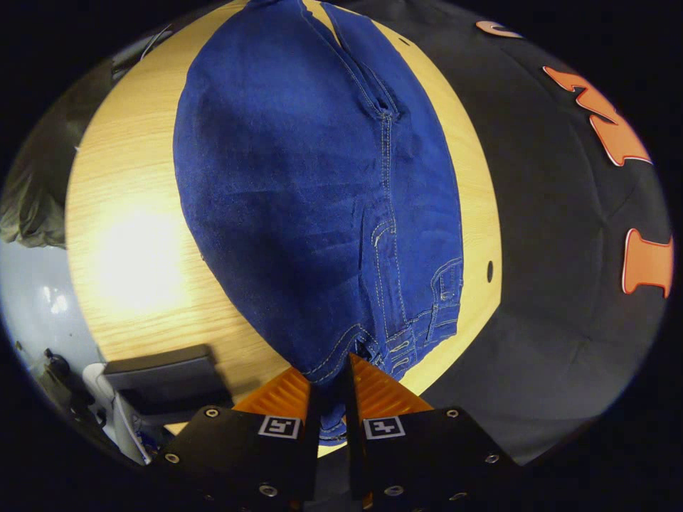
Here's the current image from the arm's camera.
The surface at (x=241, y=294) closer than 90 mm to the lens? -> no
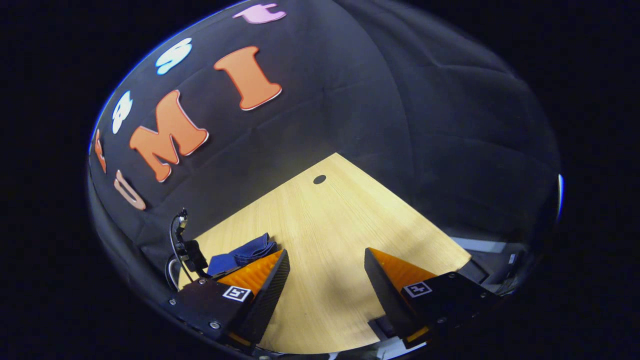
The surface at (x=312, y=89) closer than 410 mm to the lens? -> no
